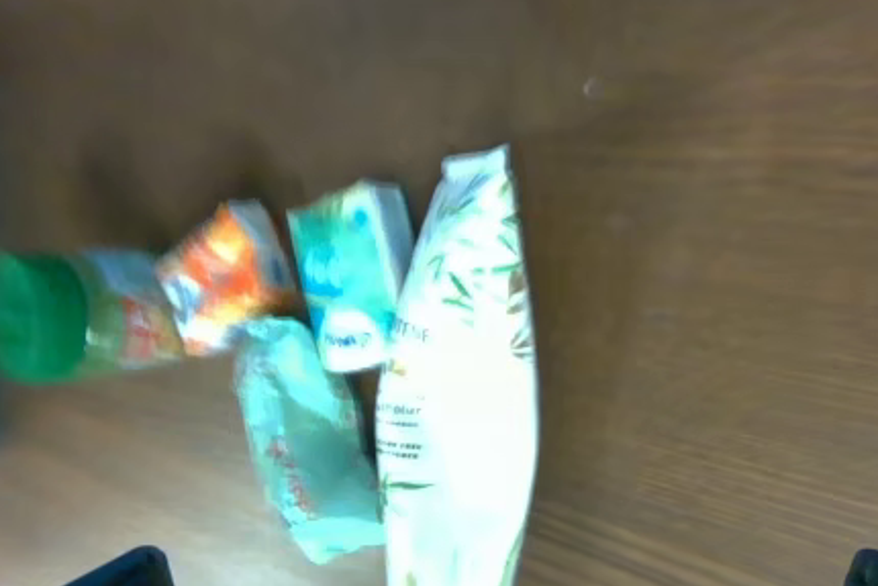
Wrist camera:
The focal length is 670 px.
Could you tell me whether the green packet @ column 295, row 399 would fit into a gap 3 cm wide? no
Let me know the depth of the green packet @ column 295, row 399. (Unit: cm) 30.0 cm
